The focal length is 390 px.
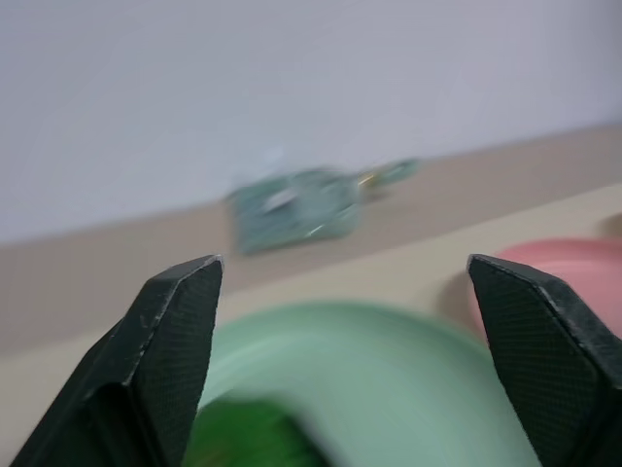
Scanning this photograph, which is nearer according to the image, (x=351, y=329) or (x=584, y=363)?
(x=584, y=363)

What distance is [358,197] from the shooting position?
434mm

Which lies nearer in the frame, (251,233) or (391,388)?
(391,388)

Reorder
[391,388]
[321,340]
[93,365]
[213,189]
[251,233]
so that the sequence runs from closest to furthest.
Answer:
[93,365] → [391,388] → [321,340] → [251,233] → [213,189]

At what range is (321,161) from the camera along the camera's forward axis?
19.22 inches

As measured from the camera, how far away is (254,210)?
15.56 inches

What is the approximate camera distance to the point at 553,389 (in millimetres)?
68

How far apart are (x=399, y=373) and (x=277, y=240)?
0.174 m

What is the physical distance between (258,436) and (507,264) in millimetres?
133

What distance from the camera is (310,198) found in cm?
39.1

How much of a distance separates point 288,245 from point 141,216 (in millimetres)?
178

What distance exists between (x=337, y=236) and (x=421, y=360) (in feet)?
0.569

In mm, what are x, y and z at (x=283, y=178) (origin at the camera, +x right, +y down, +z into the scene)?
(-32, -66, 450)

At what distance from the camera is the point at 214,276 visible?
93 millimetres

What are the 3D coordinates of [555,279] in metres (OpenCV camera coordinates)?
(0.048, 0.009, 0.075)

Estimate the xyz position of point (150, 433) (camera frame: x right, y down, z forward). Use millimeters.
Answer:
(-26, 32, 61)

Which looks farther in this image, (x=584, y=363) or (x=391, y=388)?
(x=391, y=388)

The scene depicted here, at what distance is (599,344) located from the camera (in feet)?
0.200

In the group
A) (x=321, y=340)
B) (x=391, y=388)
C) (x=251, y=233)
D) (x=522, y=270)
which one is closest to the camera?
(x=522, y=270)

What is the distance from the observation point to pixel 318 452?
6.58 inches

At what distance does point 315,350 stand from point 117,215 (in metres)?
0.292

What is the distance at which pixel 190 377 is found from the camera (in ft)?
0.252
